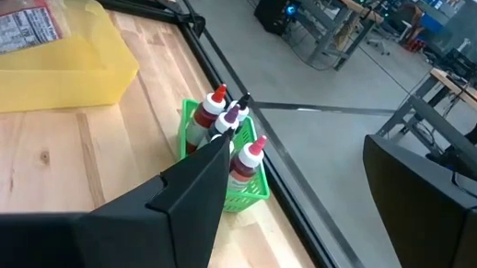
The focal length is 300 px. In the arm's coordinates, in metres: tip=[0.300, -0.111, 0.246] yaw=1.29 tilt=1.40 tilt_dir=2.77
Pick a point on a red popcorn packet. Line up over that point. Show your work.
Red popcorn packet: pixel (24, 20)
Spot straight below the gripper: below the picture
Error right in the picture ≈ -0.238 m
Error up in the picture ≈ 0.230 m
Picture right, in the arm's axes = (cos(yaw), sin(yaw)) = (cos(1.29), sin(1.29)) = (0.277, 0.961)
Picture up, in the arm's axes = (-sin(yaw), cos(yaw)) = (-0.961, 0.277)
Move = error right × picture right + error up × picture up = -0.238 × (0.277, 0.961) + 0.230 × (-0.961, 0.277) = (-0.287, -0.165) m
Target = tip + move = (0.300, -0.111) + (-0.287, -0.165) = (0.013, -0.276) m
Length of the move = √((-0.287)² + (-0.165)²) = 0.331 m
Lined up before moving (within 0.02 m)? 0.331 ≥ 0.02, so no
